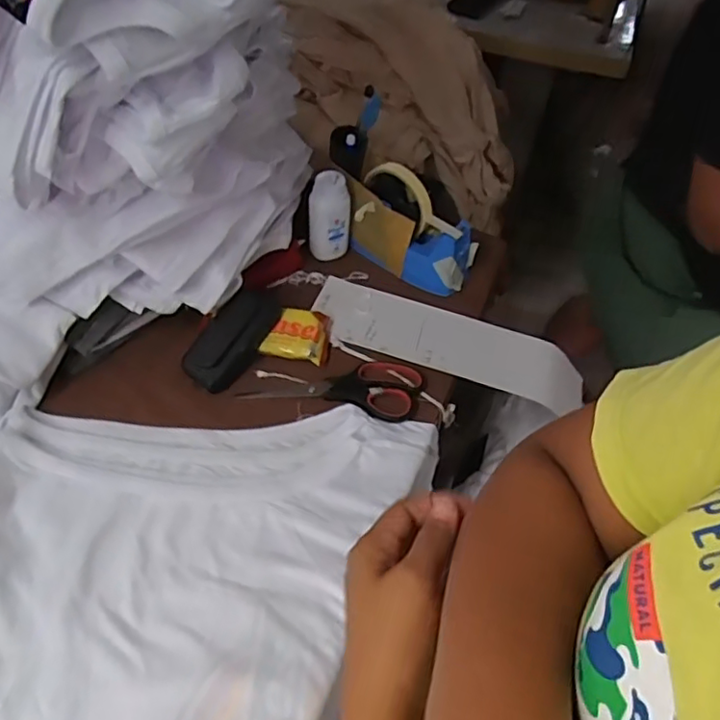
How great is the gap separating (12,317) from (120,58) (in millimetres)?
257

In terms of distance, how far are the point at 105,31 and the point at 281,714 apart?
463mm

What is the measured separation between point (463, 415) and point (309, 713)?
818mm

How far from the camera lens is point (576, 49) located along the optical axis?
1213 millimetres

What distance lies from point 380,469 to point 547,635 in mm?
313

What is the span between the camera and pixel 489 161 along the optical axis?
870 millimetres

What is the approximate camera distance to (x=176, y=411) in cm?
56.1

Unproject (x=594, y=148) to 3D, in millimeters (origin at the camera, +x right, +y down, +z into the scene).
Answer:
(647, -583, 1669)

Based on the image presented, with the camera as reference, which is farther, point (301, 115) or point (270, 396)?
point (301, 115)

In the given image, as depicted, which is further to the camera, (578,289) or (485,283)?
(578,289)

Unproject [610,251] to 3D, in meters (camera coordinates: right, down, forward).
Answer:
(0.384, -0.166, 0.925)

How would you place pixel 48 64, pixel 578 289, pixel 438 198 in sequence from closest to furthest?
pixel 48 64 < pixel 438 198 < pixel 578 289

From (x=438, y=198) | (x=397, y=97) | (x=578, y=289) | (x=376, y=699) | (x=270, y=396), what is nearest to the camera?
(x=376, y=699)

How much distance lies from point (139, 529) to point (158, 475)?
49 millimetres

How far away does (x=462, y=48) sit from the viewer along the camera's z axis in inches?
31.97

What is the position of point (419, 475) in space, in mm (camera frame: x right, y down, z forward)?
(54, 106, 554)

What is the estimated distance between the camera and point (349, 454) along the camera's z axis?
0.55 meters

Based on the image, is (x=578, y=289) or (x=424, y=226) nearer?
(x=424, y=226)

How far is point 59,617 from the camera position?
0.45 metres

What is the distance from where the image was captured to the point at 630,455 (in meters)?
0.27

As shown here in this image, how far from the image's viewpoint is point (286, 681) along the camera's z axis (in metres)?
0.44

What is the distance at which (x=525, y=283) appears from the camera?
1.81 m

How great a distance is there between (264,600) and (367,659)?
0.20m
